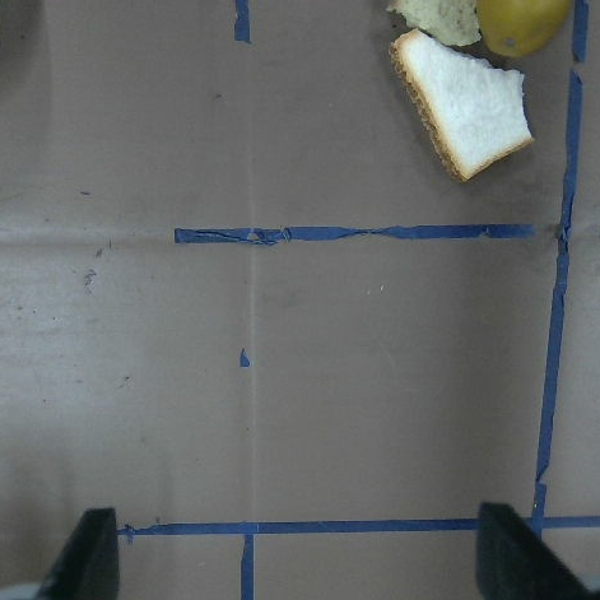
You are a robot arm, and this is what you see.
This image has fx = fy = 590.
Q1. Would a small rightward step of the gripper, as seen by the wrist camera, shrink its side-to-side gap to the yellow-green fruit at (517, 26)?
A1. yes

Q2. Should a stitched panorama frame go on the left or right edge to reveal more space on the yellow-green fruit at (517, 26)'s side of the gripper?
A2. right

